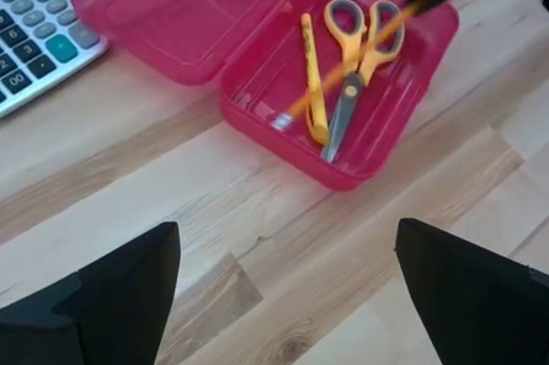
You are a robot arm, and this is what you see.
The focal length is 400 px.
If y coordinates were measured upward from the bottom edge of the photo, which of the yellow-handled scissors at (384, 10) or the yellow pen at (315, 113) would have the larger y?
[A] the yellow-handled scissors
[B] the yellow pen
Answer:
[A] the yellow-handled scissors
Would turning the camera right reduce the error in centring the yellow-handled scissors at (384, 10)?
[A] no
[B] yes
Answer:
[B] yes
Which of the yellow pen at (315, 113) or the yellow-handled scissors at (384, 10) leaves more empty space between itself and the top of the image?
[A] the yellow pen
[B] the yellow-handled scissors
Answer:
[A] the yellow pen
